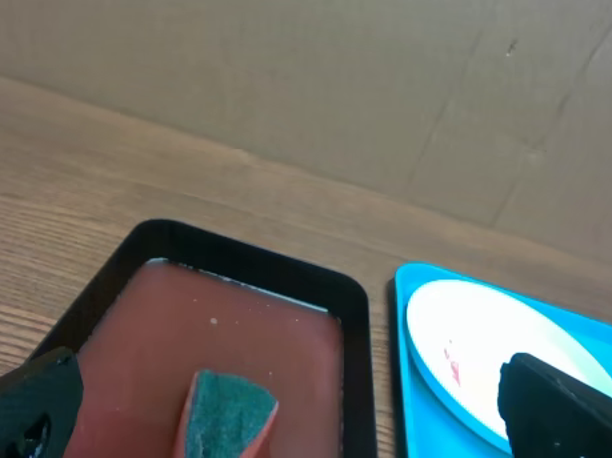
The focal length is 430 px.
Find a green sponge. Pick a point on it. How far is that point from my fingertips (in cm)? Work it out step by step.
Where the fingertips would meet: at (288, 373), depth ~ 9.5 cm
Green sponge: at (227, 414), depth ~ 23.3 cm
Ahead = object depth - fingertip depth = 23.3 - 9.5 = 13.8 cm
Right of the fingertips ~ -3.4 cm
Down from the fingertips ~ 7.1 cm
Distance = sqrt(ahead**2 + right**2 + down**2) = sqrt(13.8**2 + (-3.4)**2 + 7.1**2) = 15.9 cm
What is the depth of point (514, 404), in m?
0.090
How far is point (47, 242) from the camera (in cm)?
34.4
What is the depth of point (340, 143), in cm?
60.8
